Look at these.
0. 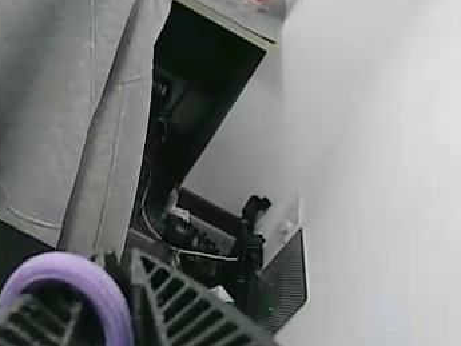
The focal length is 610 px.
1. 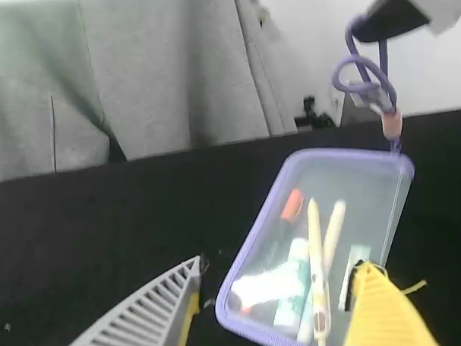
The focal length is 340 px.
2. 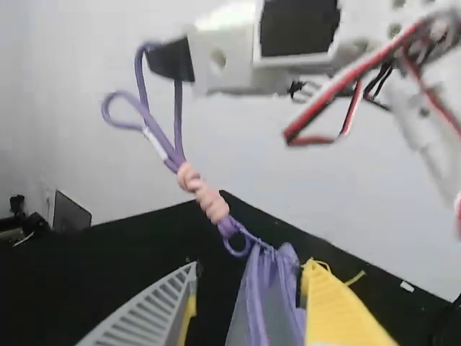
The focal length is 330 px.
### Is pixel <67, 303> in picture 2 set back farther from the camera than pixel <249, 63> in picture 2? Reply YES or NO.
YES

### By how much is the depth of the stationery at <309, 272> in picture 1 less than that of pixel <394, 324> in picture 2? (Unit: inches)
4.7

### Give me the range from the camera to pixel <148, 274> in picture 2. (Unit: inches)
17.8

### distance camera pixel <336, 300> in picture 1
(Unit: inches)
11.9

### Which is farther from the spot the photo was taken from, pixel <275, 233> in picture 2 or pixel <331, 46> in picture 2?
pixel <275, 233> in picture 2

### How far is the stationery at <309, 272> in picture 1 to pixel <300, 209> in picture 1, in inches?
3.1

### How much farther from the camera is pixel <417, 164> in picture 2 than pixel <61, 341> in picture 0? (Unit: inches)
17.2

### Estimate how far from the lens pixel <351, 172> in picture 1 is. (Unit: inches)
16.6

